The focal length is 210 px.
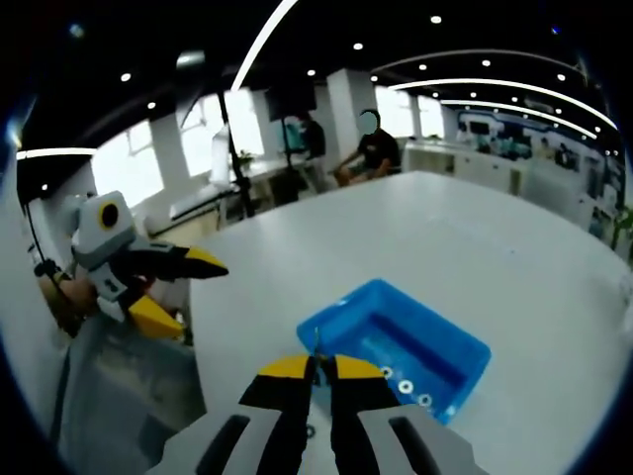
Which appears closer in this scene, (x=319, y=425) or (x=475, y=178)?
(x=319, y=425)

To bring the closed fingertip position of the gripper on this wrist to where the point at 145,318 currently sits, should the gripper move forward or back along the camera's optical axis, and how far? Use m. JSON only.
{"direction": "back", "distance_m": 0.022}

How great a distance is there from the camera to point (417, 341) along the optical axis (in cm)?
21.1

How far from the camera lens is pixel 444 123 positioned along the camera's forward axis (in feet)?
14.583

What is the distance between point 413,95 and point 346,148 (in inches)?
123.06

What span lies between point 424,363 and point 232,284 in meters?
0.349

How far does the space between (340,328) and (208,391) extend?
187 millimetres

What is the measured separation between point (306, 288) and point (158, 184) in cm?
426.4

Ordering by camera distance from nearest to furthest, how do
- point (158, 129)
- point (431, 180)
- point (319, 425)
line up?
1. point (319, 425)
2. point (431, 180)
3. point (158, 129)

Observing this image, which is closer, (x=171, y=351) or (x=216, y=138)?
(x=171, y=351)

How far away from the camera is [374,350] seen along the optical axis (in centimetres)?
22.0

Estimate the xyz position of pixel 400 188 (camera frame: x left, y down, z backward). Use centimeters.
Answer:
(-31.5, -25.1, -75.6)

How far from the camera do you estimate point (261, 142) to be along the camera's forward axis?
3618 millimetres

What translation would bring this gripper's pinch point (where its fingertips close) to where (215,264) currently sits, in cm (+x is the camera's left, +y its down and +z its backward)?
(10.3, -5.0, -5.6)

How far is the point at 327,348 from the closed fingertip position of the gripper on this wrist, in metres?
0.118

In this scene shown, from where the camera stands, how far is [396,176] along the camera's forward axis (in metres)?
0.948

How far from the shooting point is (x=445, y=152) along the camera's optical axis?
2.225 m

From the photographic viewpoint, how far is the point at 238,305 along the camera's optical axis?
327 millimetres

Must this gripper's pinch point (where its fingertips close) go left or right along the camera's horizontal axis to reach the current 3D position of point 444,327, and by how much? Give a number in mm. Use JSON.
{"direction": "right", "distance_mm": 123}

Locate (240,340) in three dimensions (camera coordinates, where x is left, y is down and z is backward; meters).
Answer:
(0.110, 0.124, -0.260)

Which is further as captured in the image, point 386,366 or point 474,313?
point 474,313

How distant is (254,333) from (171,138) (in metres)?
4.296

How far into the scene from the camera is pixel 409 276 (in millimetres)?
325

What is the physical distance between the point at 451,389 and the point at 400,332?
9.8cm

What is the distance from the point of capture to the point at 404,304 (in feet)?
0.723

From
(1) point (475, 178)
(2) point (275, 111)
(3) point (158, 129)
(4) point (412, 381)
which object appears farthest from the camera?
(3) point (158, 129)

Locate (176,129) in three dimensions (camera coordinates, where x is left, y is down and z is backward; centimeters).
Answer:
(267.3, -230.0, -272.9)
